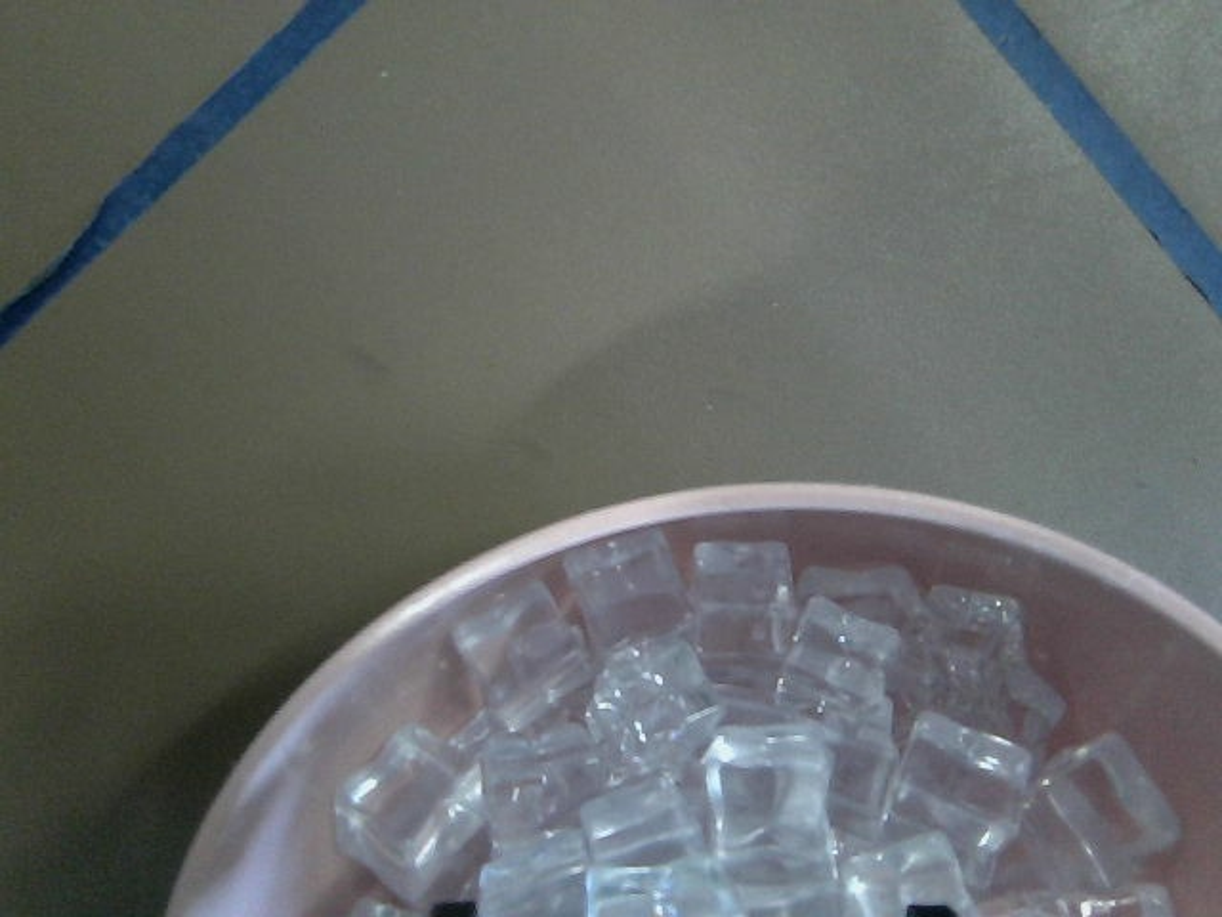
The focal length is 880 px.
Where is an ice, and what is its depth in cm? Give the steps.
Pixel: (527, 658)
Opposite edges: (497, 596), (553, 711)
Apparent size = √((553 - 497)² + (711 - 596)²) = 128 px
Real size ≈ 2.6 cm
Depth = focal length · real size / apparent size = 880 · 2.6 / 128 = 17.9 cm
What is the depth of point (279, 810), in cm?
15.4
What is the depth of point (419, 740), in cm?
18.6
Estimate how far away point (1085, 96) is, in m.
0.213
